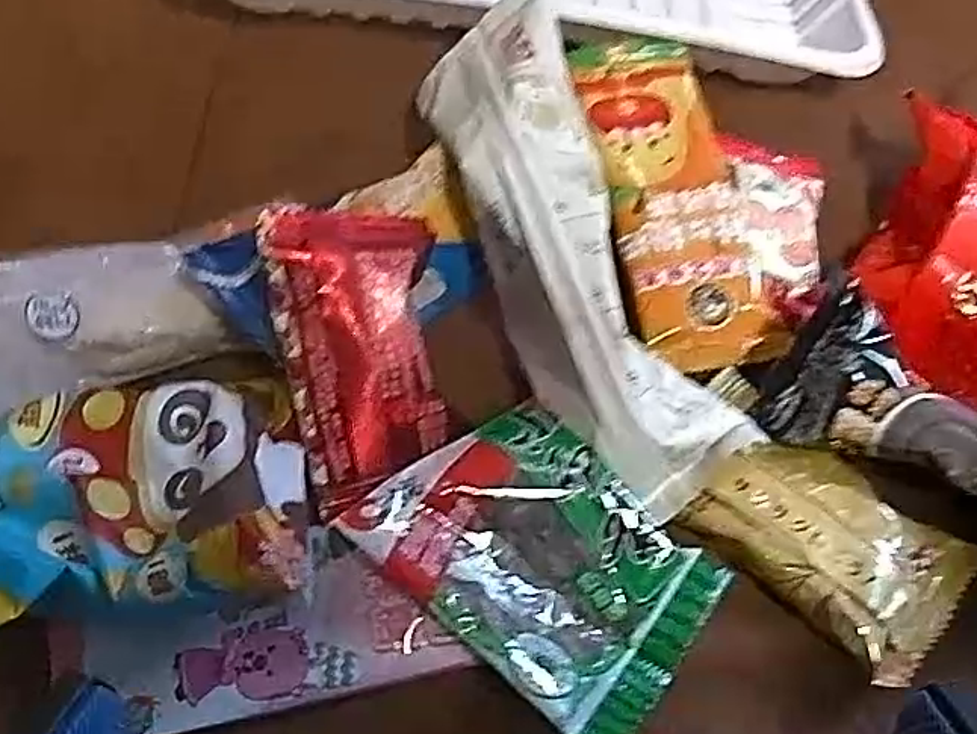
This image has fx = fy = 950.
> Suppose the picture is mirrored left-to-right. Is the panda packet at (139, 494) then to the right or left of the green packet at (525, 548)?
right
> If the photo were cut along a vertical line running between the green packet at (525, 548) and the panda packet at (139, 494), which piece would hold the green packet at (525, 548), the left or right one?
right
> Printing this photo line by line beginning at the top, would the gold packet at (870, 575) start printing later than the orange packet at (685, 247)?
yes
> Which border of the frame, right or left, lies nearest the orange packet at (685, 247)?
right
